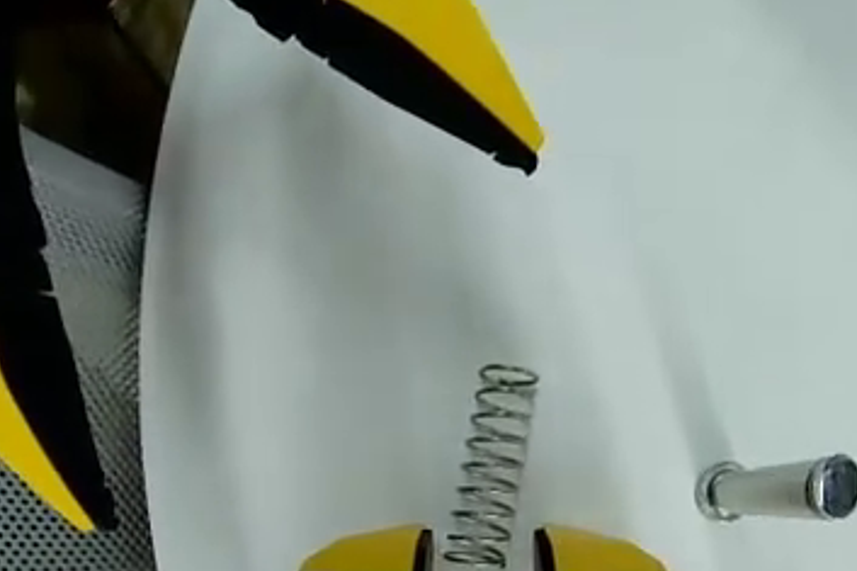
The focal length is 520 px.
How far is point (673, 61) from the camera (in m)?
0.175
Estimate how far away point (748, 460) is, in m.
0.122
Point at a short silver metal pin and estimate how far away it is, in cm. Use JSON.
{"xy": [780, 489], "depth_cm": 8.0}
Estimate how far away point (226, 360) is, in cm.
14.6
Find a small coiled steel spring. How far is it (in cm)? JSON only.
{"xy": [496, 465], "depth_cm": 12.9}
